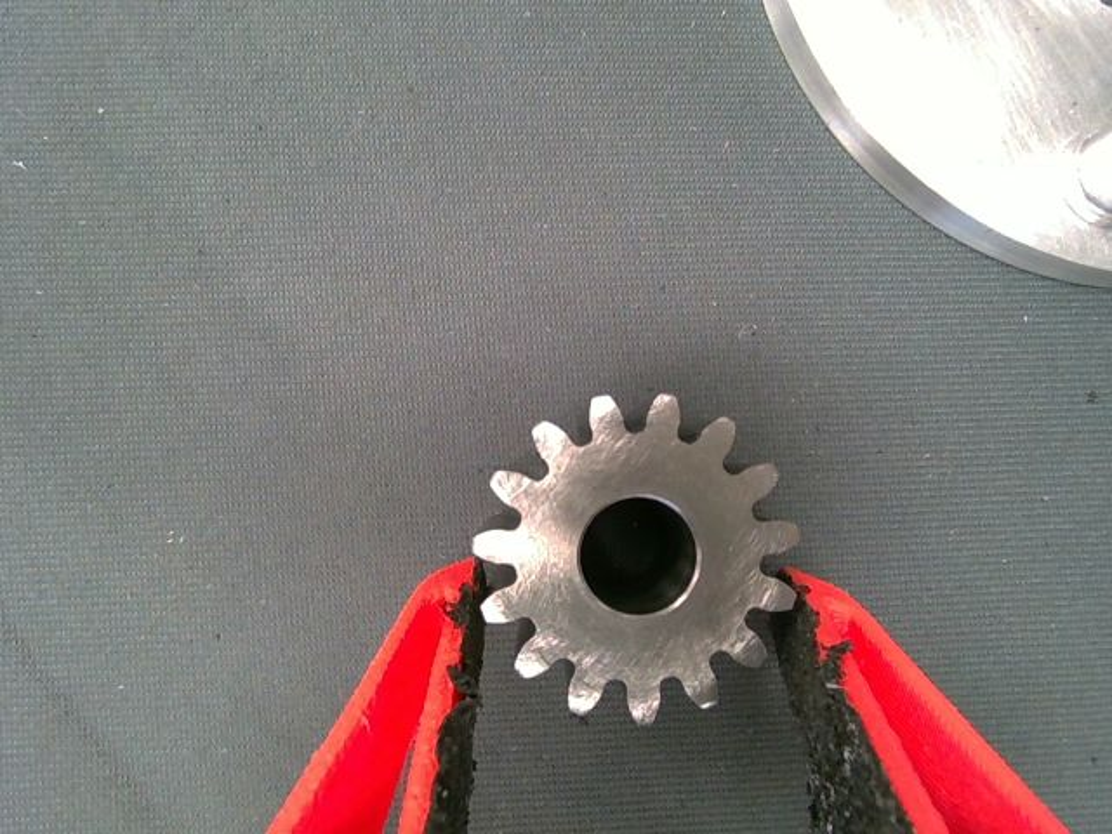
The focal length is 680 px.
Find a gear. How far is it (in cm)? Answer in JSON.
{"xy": [638, 556], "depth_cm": 9.9}
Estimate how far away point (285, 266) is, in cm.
10.8
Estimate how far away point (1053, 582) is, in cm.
11.2
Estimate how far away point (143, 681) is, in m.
0.103
